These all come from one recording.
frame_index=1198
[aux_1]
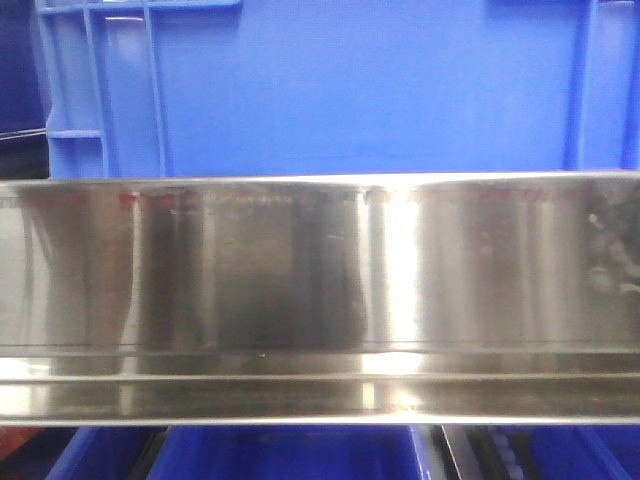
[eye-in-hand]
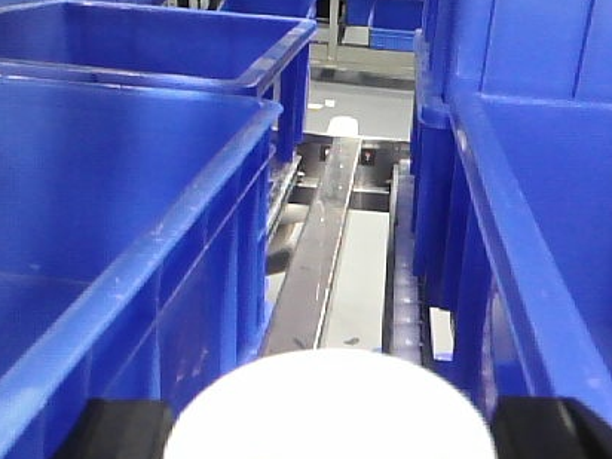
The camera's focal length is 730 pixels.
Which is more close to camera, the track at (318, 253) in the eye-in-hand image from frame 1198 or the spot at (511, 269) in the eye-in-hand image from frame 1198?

the spot at (511, 269) in the eye-in-hand image from frame 1198

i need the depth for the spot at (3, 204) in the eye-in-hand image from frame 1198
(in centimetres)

57.2 cm

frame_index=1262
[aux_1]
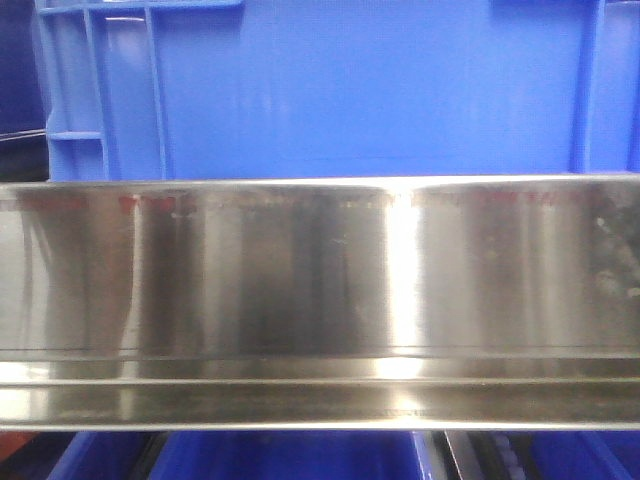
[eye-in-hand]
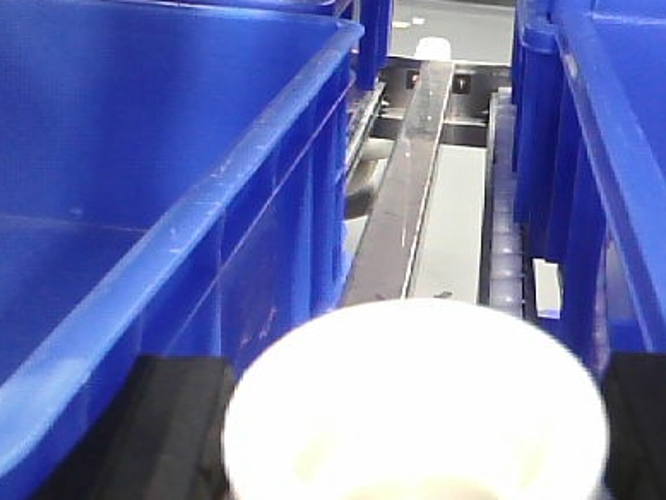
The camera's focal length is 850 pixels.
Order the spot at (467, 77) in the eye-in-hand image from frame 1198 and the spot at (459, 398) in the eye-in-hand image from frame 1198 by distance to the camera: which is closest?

the spot at (459, 398) in the eye-in-hand image from frame 1198

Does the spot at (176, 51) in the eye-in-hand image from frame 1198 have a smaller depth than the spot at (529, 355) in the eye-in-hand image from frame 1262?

no

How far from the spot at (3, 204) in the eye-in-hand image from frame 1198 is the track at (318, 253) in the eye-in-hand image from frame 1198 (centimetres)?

25.2 cm

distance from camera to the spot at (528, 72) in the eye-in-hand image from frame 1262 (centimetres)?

55.3 cm

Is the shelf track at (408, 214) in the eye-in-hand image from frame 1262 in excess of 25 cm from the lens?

yes

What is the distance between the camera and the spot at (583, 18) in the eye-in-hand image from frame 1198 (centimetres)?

50.5 cm

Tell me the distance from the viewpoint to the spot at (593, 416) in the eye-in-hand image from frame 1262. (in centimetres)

9.4 cm

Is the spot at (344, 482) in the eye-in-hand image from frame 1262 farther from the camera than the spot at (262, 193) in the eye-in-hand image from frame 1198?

no

